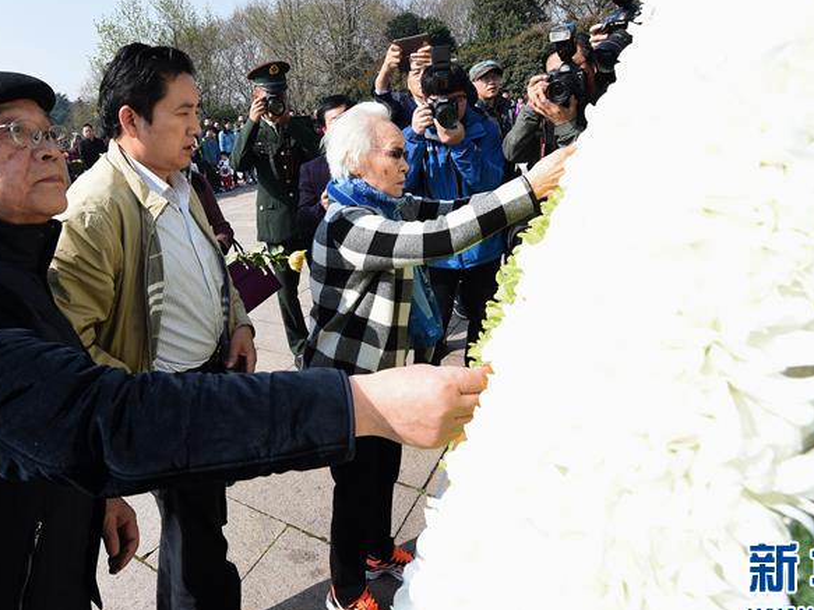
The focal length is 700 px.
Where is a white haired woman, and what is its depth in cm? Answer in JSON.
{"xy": [387, 316], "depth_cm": 168.0}
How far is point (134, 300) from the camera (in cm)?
161.1
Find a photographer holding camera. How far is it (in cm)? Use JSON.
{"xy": [454, 176], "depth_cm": 283.4}
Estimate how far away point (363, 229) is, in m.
1.58
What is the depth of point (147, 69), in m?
1.69
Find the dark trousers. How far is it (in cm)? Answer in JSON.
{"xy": [362, 512], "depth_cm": 176.8}
